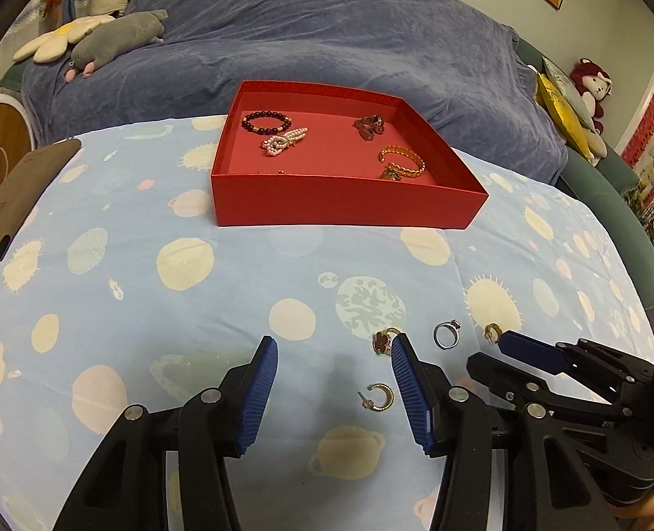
[request] Between the blue-covered sofa seen at (334, 43) and the red tray seen at (334, 207), which is further from where the shot was taken?
A. the blue-covered sofa B. the red tray
[reply] A
[request] Tell me the distance between the camera and the point at (558, 153).
A. 0.822 m B. 0.402 m C. 1.678 m D. 3.428 m
[reply] A
[request] How far off is the point at (495, 383) from whoever took this picture?
A. 0.199 m B. 0.074 m C. 0.121 m
[reply] C
[request] In terms of distance from the camera, by what margin does the point at (488, 182) exceed the point at (111, 370)?
A. 0.223 m B. 0.465 m C. 0.970 m
[reply] A
